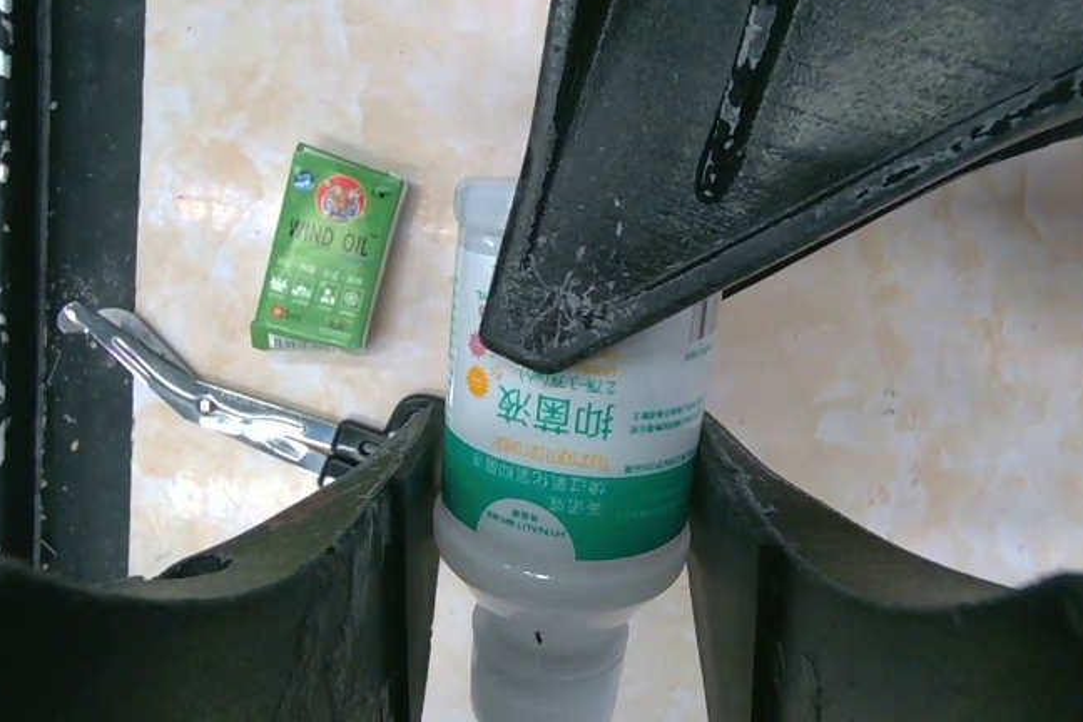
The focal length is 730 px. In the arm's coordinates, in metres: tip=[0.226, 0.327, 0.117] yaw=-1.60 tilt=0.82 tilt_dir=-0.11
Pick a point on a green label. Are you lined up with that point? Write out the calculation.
Green label: pixel (572, 455)
Where the gripper would land if lowered vertically: (567, 425)
Gap right in the picture ~ -0.003 m
Gap up in the picture ~ 0.005 m (measured in the arm's xy plane; from this camera angle, the point appears below the landing spot)
Picture right, in the arm's axes = (cos(yaw), sin(yaw)) = (cos(-1.60), sin(-1.60)) = (-0.029, -1.000)
Picture up, in the arm's axes = (-sin(yaw), cos(yaw)) = (1.000, -0.029)
Move = gap right * picture right + gap up * picture up = -0.003 * (-0.029, -1.000) + 0.005 * (1.000, -0.029) = (0.005, 0.003) m
Goal = tip + move = (0.226, 0.327) + (0.005, 0.003) = (0.231, 0.330) m
Length of the move = sqrt(0.005**2 + 0.003**2) = 0.006 m
Lined up (within 0.02 m)? 0.006 < 0.02, so yes
